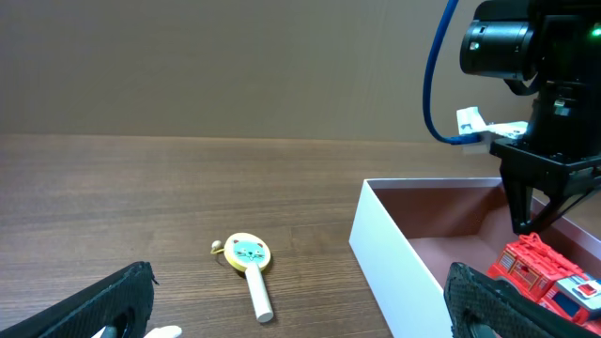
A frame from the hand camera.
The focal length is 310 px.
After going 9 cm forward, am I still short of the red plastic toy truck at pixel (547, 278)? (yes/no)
Yes
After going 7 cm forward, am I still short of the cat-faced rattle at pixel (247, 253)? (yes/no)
Yes
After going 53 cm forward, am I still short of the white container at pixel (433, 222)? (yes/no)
No
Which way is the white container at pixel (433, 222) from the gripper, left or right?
Right
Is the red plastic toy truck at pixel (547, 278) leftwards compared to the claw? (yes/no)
No
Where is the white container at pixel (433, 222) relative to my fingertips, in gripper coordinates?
6.4 in right, then 6.0 in down, then 9.5 in forward
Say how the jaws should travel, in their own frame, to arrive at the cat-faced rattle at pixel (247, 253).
2.2 in left, then 5.6 in down, then 6.8 in forward
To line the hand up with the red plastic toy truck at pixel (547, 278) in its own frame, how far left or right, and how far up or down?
8.6 in right, then 5.2 in down
